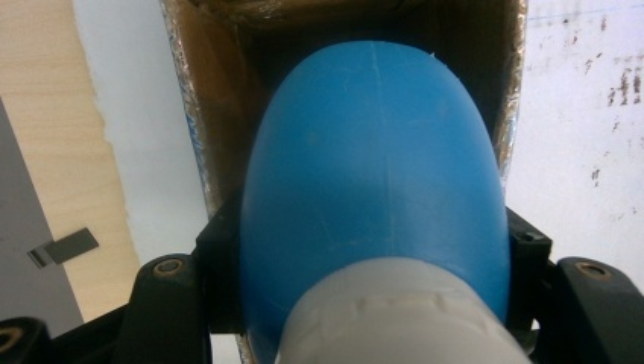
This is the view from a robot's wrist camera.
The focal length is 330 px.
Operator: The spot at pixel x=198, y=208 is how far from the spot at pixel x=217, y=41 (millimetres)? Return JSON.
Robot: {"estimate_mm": 189}
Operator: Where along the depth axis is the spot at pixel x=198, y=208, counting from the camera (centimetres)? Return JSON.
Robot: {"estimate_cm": 28.6}
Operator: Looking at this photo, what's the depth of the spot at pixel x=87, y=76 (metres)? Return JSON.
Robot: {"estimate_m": 0.261}
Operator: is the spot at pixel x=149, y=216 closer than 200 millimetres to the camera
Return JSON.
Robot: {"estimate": false}
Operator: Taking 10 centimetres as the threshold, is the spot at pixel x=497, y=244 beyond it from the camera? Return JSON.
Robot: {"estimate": false}
